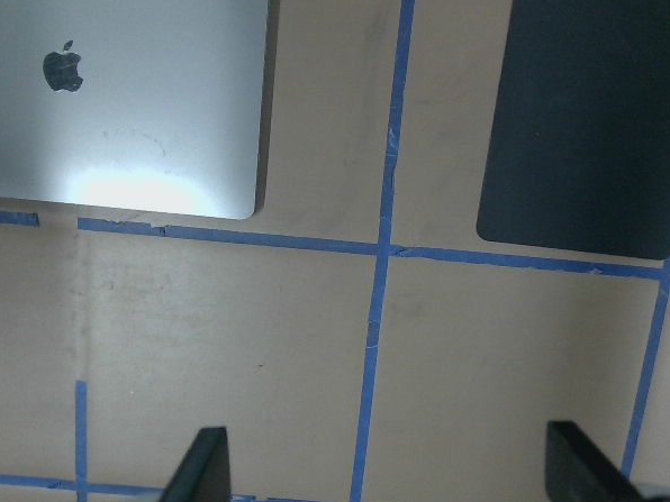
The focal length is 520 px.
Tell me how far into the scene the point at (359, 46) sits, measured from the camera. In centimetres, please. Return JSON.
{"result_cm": 40.0}
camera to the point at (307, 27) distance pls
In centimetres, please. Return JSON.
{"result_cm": 39.9}
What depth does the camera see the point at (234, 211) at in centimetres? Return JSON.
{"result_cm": 41.8}
